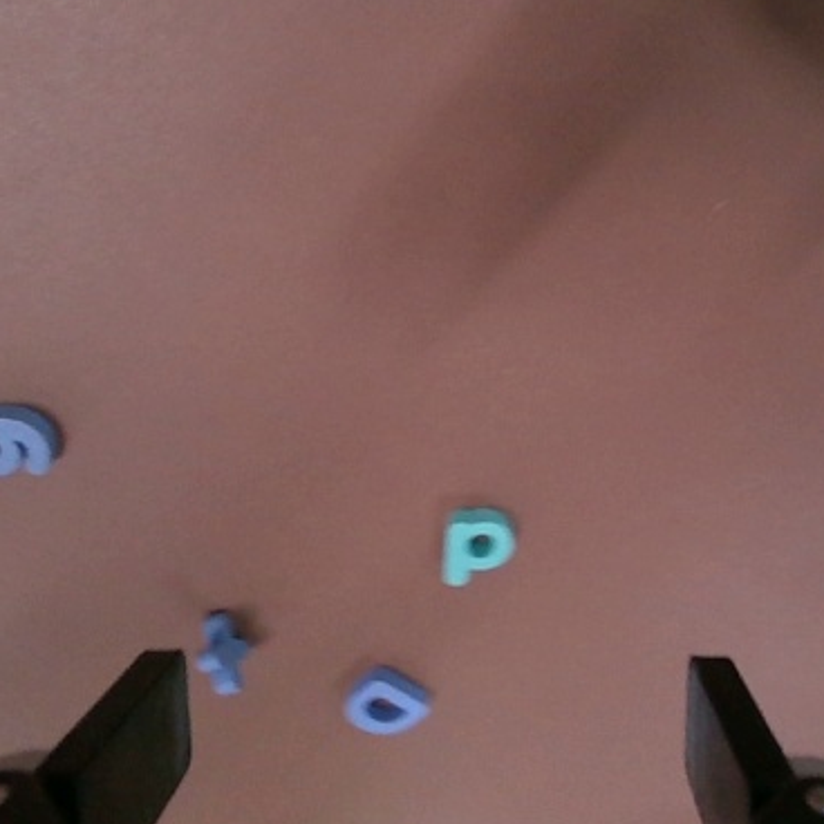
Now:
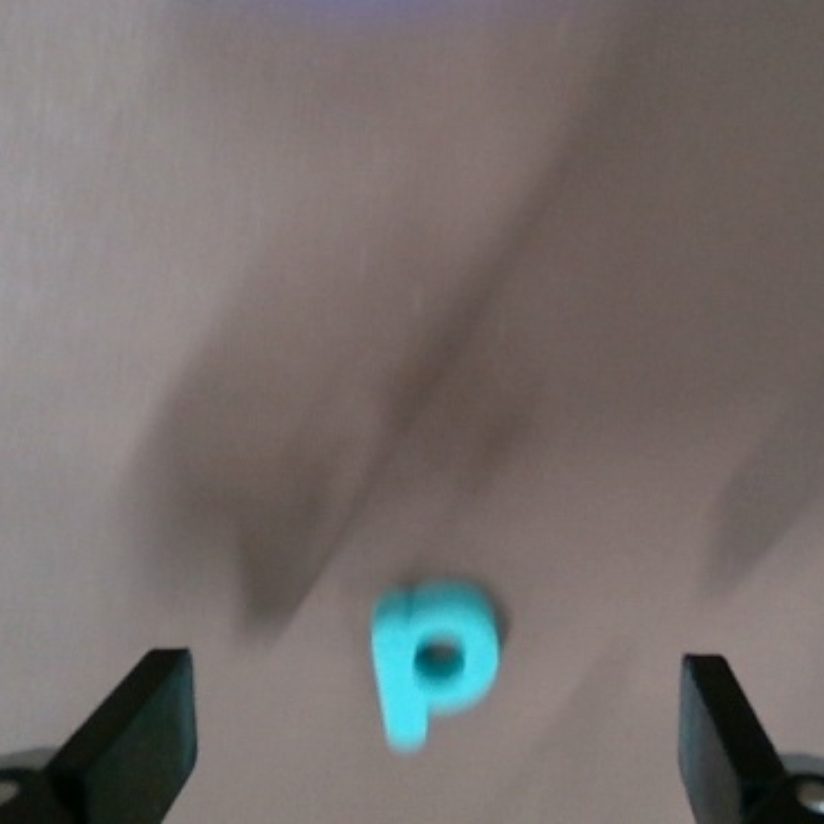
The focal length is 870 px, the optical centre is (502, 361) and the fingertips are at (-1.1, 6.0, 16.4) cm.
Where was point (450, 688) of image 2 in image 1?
[485, 559]
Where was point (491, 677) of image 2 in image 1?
[507, 557]
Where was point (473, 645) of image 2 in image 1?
[501, 539]
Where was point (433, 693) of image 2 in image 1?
[475, 559]
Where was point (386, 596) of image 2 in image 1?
[458, 511]
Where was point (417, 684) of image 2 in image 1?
[468, 555]
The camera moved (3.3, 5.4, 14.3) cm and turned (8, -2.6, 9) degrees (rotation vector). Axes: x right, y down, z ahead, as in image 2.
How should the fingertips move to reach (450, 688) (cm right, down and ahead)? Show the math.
Same point in image 1: (485, 559)
Lens distortion: small
Corrected for the turn = (485, 559) rotated by (-8, 2.6, -9) degrees = (567, 689)
Disparity in x = 567 - 450 = 117 px
Pixels from centre = 567 - 502 = 65 px
Depth = (focal length × move right - pixels from centre × move ahead) / disparity = (870 × 3.3 - 65 × 14.3) / 117 = (2871 - 929.5) / 117 = 1941.5 / 117 = 16.6 cm
Right of the camera = (x - centre x) × depth / focal length = (450 - 502) × 16.6 / 870 = -1.0 cm
Down from the camera = (y - centre y) × depth / focal length = (688 - 361) × 16.6 / 870 = 6.2 cm
From the fingertips = (right, down, depth) - fingertips = (-1.0, 6.2, 16.6) - (-1.1, 6.0, 16.4) = (0.1, 0.2, 0.2) cm
Between the fingers? yes
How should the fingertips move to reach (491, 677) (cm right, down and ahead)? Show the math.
Same point in image 1: (507, 557)
Lens distortion: small
Corrected for the turn = (507, 557) rotated by (-8, 2.6, -9) degrees = (589, 683)
Disparity in x = 589 - 491 = 98 px
Pixels from centre = 589 - 502 = 87 px
Depth = (focal length × move right - pixels from centre × move ahead) / disparity = (870 × 3.3 - 87 × 14.3) / 98 = (2871 - 1244.1) / 98 = 1626.9 / 98 = 16.6 cm
Right of the camera = (x - centre x) × depth / focal length = (491 - 502) × 16.6 / 870 = -0.2 cm
Down from the camera = (y - centre y) × depth / focal length = (677 - 361) × 16.6 / 870 = 6.0 cm
From the fingertips = (right, down, depth) - fingertips = (-0.2, 6.0, 16.6) - (-1.1, 6.0, 16.4) = (0.9, 0.0, 0.2) cm
Between the fingers? yes
